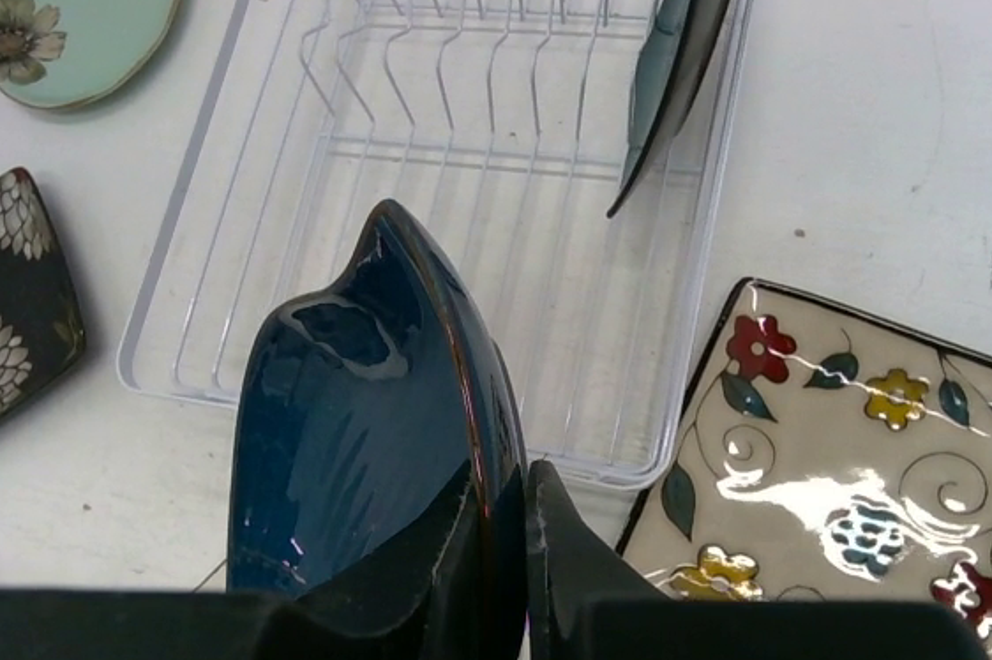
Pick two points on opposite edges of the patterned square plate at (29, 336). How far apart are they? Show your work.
True span ≈ 18.0 cm
Edge pixels: (28, 173), (28, 397)
Span in pixels = 397 − 173 = 224 px
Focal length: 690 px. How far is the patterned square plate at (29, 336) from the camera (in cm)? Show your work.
Depth = focal length × true span ÷ span in pixels = 690 × 18.0 ÷ 224 = 55.4 cm
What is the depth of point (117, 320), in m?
0.528
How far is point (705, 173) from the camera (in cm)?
44.4
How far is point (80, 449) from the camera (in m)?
0.512
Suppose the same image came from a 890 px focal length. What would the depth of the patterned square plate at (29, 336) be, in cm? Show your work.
Depth = focal length × true span ÷ span in pixels = 890 × 18.0 ÷ 224 = 71.5 cm
